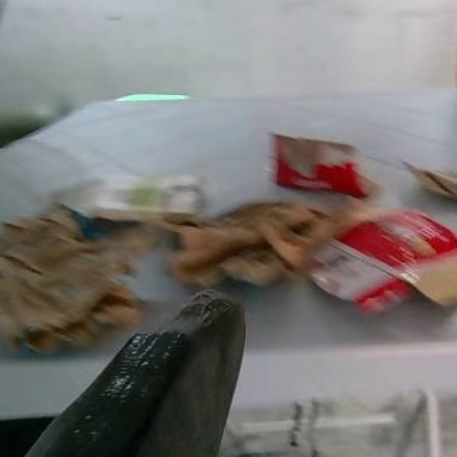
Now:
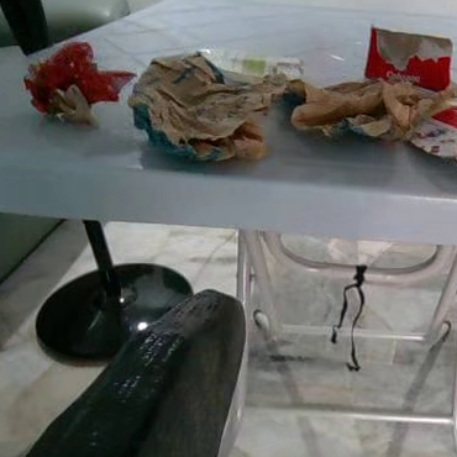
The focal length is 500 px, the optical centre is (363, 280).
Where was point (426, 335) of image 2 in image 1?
[397, 413]
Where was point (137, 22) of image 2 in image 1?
[43, 142]
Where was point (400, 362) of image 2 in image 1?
[376, 443]
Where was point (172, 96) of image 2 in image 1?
[25, 263]
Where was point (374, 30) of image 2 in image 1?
[277, 136]
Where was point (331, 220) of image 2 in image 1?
hidden
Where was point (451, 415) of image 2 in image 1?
out of view
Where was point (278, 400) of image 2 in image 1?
out of view
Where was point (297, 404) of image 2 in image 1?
out of view
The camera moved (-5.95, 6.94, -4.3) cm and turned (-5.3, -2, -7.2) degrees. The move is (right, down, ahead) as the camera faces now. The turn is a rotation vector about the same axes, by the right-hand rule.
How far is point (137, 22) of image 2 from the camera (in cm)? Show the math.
Match in image 1: (43, 142)
Lens distortion: small
Without the rotation = (43, 142) rotated by (5.3, 2, 7.2) degrees = (80, 55)
Disparity in x = 80 - 137 = -57 px
Pixels from centre = 80 - 363 = -283 px
Depth = (focal length * move right - pixels from centre * move ahead) / disparity = (500 * (-5.95) - (-283) * (-4.3)) / (-57) = (-2975 - 1216.9) / (-57) = -4191.9 / (-57) = 73.5 cm
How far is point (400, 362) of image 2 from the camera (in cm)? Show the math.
Match in image 1: (376, 443)
Lens distortion: small
Without the rotation = (376, 443) rotated by (5.3, 2, 7.2) degrees = (376, 395)
Disparity in y = 395 - 362 = 33 px
Pixels from centre = 395 - 280 = 115 px
Depth = (focal length * move down - pixels from centre * move ahead) / disparity = (500 * 6.94 - 115 * (-4.3)) / 33 = (3470 - (-494.5)) / 33 = 3964.5 / 33 = 120.1 cm
